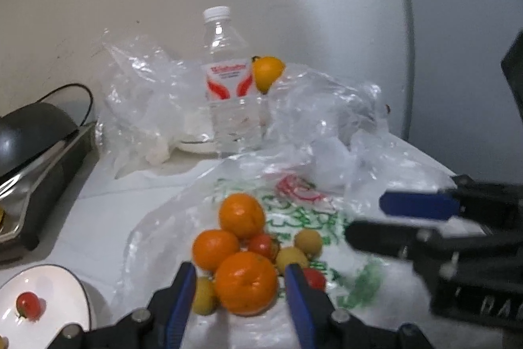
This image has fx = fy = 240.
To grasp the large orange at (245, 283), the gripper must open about 0.04 meters.
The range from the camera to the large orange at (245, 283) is 0.15 meters.
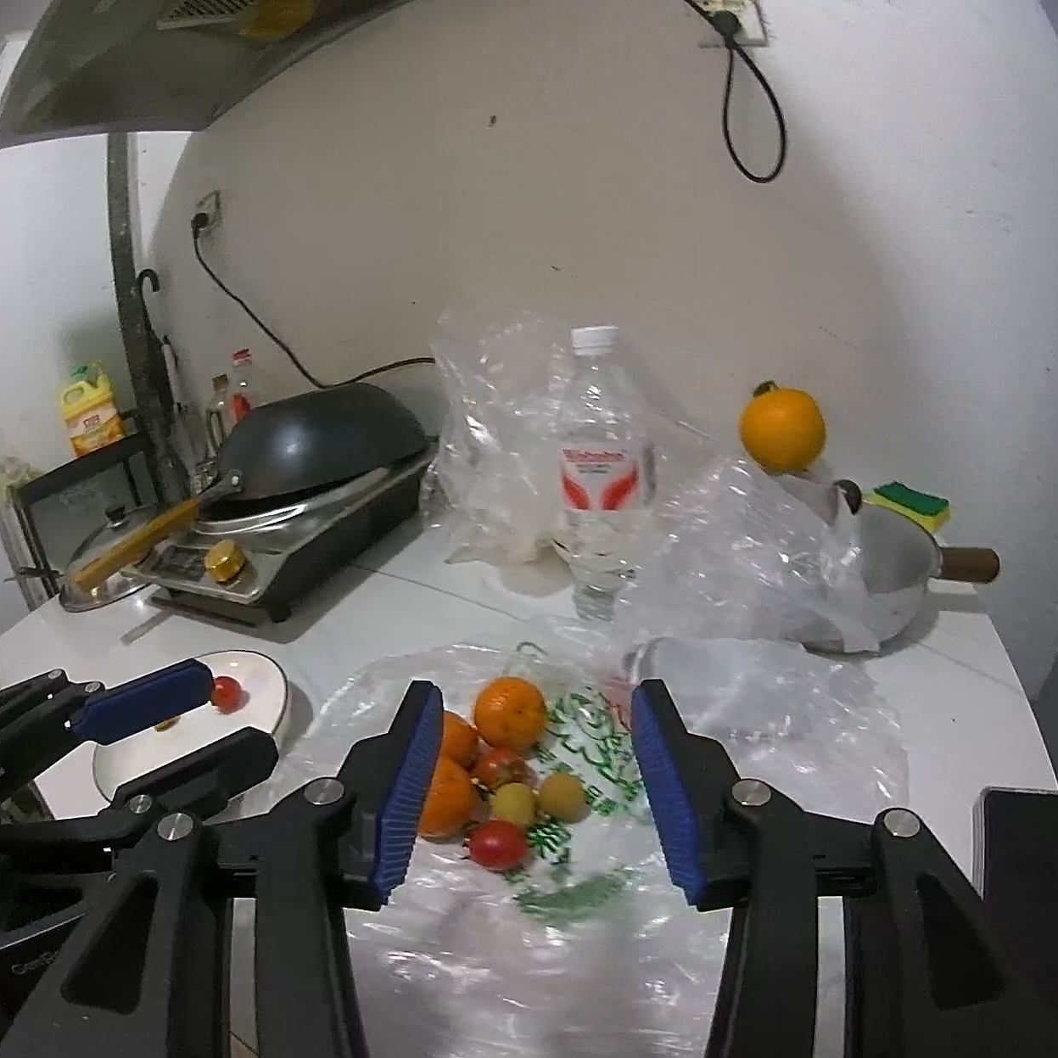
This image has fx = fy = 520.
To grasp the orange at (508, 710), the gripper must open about 0.04 meters.
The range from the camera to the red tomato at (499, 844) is 0.22 meters.
